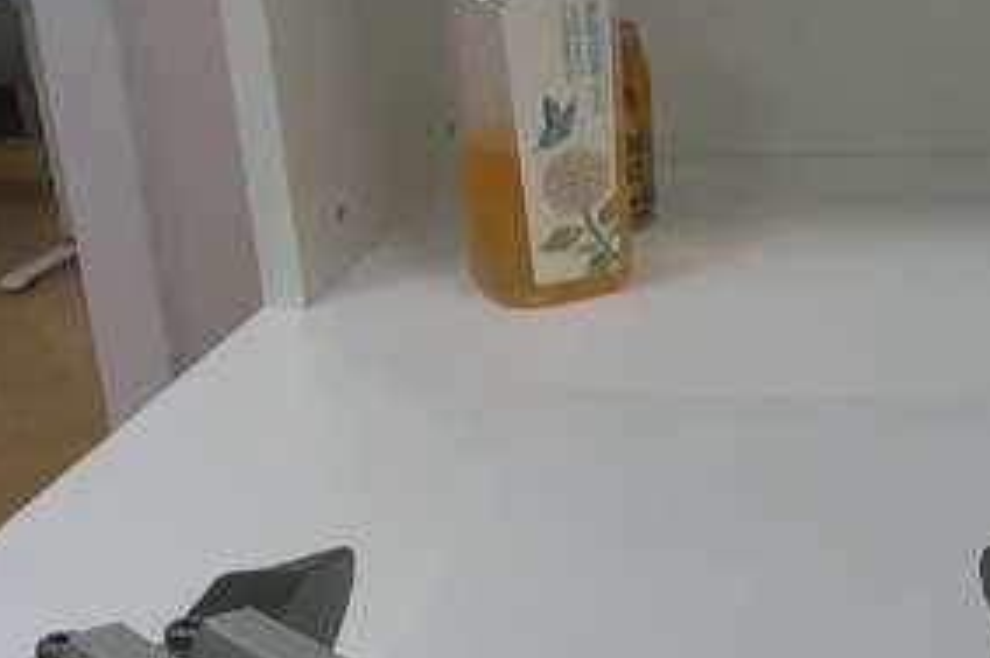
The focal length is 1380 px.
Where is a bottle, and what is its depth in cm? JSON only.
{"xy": [536, 33], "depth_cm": 51.1}
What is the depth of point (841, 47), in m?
0.720
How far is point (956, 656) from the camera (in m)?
0.303
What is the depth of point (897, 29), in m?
0.712
